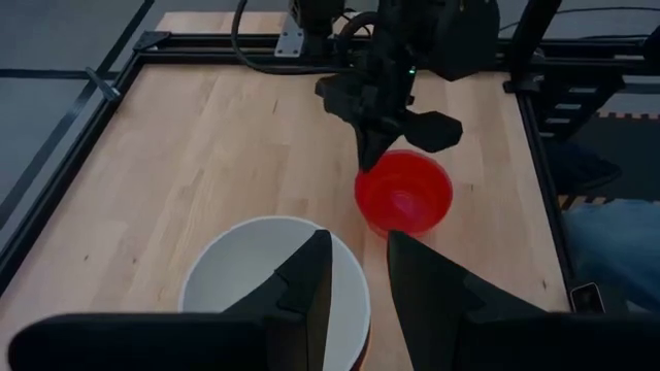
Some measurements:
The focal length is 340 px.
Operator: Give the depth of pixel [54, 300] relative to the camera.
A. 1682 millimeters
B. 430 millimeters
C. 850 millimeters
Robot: B. 430 millimeters
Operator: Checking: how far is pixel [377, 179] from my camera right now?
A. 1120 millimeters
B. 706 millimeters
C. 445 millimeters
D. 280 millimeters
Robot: C. 445 millimeters
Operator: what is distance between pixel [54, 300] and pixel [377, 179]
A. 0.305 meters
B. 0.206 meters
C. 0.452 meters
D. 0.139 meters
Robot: C. 0.452 meters
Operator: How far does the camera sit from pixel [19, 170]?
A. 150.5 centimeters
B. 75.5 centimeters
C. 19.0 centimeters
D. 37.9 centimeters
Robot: A. 150.5 centimeters
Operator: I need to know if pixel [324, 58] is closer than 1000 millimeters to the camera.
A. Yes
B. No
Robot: A. Yes
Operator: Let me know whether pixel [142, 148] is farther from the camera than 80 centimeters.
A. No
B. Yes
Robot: A. No
